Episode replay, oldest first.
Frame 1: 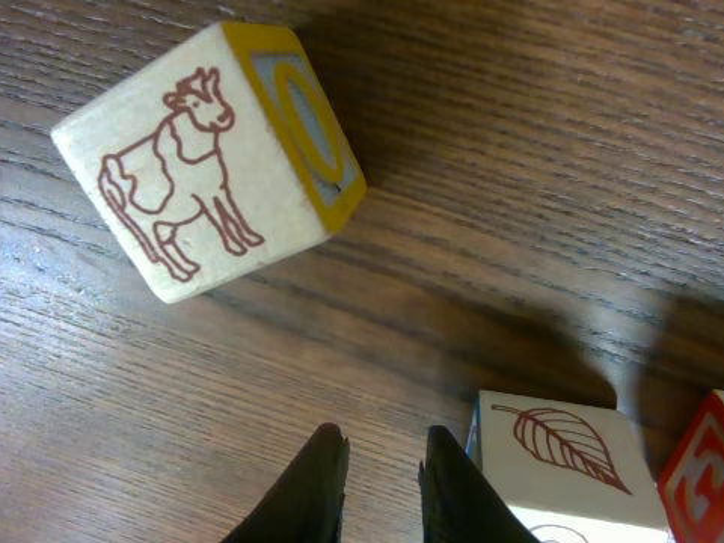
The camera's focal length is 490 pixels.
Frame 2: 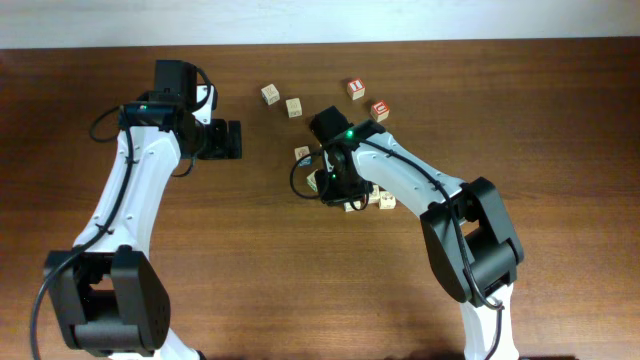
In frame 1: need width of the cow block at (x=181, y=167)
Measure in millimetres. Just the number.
40

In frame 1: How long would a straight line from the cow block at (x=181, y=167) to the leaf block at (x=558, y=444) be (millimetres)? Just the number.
82

